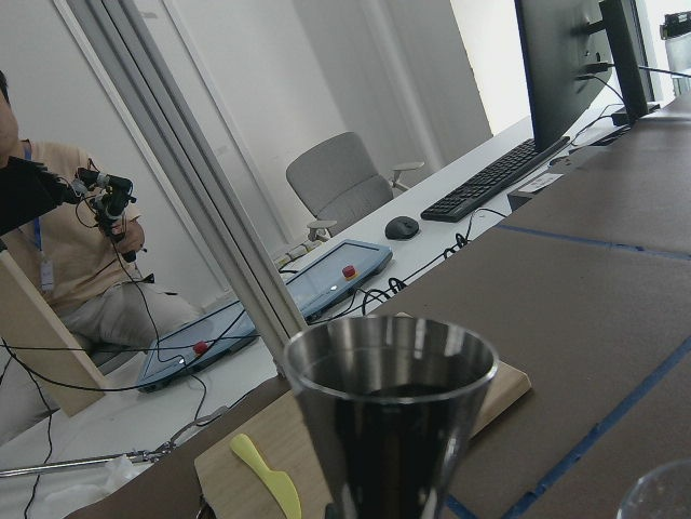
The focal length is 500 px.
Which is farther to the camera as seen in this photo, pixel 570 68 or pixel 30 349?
pixel 30 349

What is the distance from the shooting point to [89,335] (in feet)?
5.147

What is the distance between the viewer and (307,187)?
224.6cm

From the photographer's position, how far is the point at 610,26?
982 mm

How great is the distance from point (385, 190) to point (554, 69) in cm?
144.6

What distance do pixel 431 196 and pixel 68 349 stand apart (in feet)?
3.307

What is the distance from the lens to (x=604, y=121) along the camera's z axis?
1.343 metres

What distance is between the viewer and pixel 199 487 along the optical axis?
0.585m

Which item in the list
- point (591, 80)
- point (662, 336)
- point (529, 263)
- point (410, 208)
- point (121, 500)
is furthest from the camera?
point (410, 208)

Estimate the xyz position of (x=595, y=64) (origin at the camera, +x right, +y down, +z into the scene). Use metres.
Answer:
(0.544, -0.431, 1.091)

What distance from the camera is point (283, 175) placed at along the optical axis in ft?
8.849

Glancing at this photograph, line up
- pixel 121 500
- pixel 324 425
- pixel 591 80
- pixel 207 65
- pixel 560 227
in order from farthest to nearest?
pixel 207 65
pixel 591 80
pixel 560 227
pixel 121 500
pixel 324 425

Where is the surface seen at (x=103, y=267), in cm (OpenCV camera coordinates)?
(-77.9, 1.7, 161.0)

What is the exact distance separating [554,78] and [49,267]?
149.1cm

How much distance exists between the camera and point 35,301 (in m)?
1.121

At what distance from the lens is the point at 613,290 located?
577 millimetres

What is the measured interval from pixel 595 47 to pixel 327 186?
1376 millimetres

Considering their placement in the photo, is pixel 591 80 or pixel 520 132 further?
pixel 520 132

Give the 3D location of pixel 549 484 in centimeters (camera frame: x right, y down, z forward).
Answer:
(16.3, 17.9, 40.2)

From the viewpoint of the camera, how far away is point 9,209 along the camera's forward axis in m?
1.051

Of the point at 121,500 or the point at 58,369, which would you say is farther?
the point at 58,369

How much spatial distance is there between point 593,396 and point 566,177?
549 mm

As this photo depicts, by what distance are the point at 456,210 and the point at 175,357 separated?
29.24 inches
